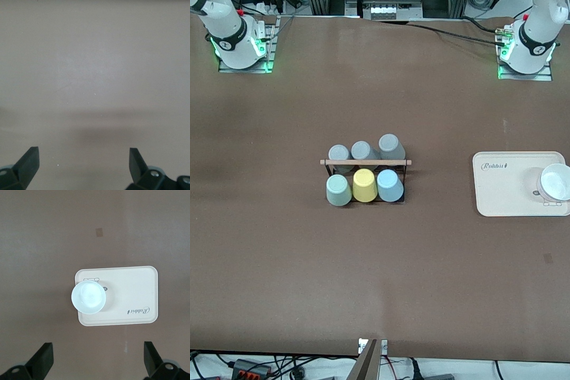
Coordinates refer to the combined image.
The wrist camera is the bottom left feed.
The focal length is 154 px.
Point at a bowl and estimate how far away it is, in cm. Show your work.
Location: (88, 297)
Opposite edges: (71, 297), (105, 297)
Size in pixels = 105 − 71 = 34 px
Physical size ≈ 12.0 cm
Depth = focal length × physical size / size in pixels = 154 × 12.0 / 34 = 54.4 cm
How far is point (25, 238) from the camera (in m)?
0.555
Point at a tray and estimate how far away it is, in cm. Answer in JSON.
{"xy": [135, 292], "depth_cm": 58.2}
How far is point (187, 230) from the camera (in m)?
0.547
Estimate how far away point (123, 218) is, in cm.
54.1
